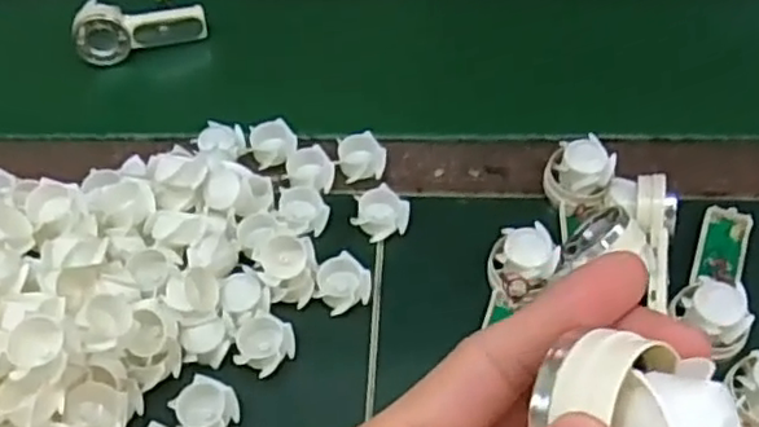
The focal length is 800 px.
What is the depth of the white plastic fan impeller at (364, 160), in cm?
49.3
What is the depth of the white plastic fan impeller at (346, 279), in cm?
44.0
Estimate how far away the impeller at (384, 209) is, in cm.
46.6
